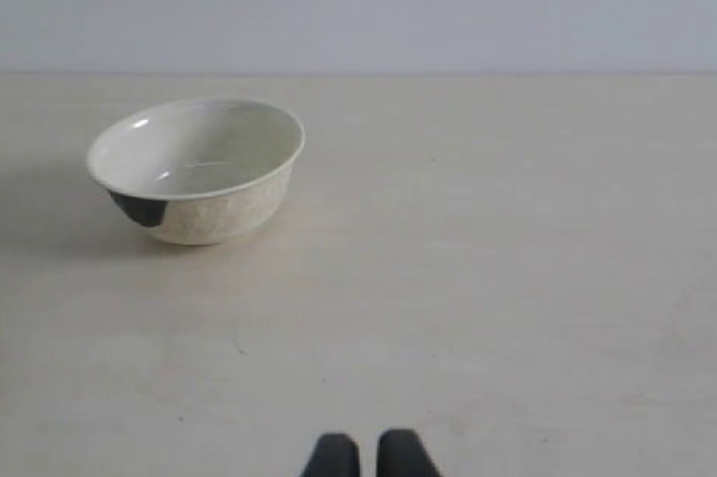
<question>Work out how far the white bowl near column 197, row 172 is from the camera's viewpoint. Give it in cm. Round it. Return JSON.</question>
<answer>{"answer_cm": 50}</answer>
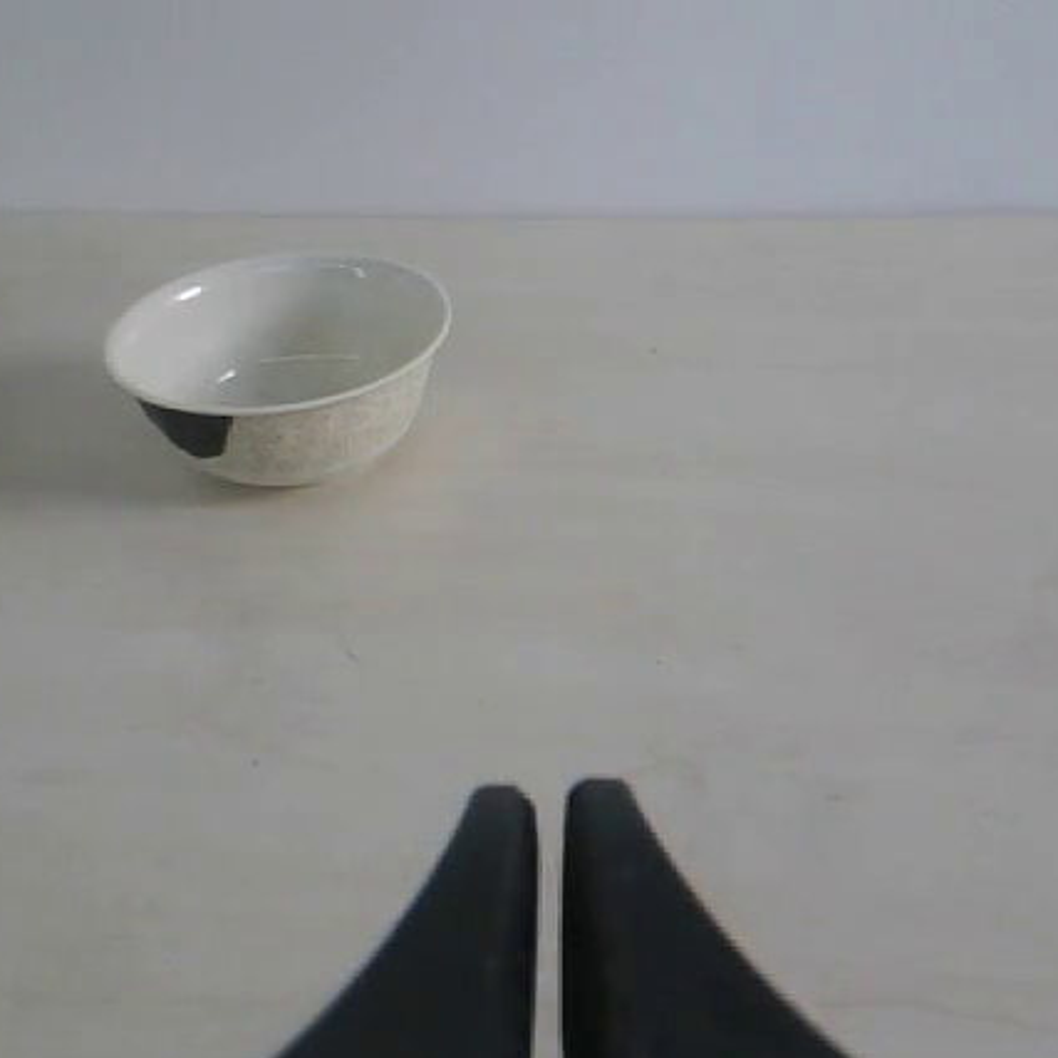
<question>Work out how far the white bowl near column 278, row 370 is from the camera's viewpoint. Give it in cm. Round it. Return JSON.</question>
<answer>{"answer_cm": 50}</answer>
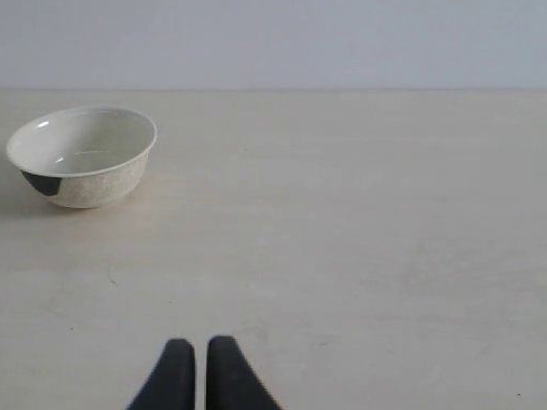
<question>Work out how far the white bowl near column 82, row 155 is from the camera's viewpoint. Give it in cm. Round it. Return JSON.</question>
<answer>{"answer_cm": 50}</answer>
